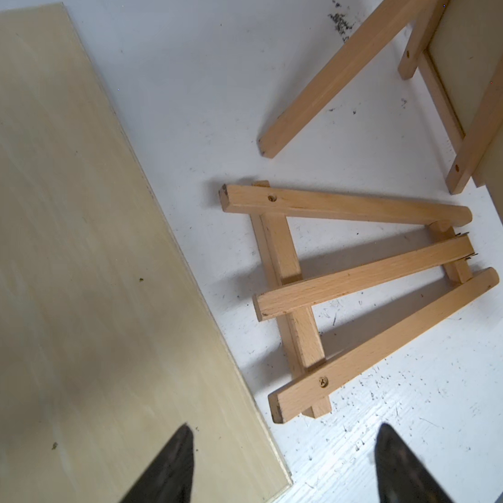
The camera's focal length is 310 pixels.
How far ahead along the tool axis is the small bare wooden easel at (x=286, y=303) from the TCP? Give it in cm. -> 12.7 cm
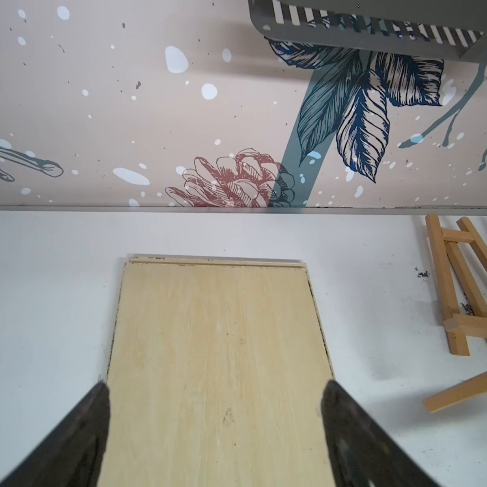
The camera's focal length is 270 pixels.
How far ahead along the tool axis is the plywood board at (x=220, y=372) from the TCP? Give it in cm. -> 18.1 cm
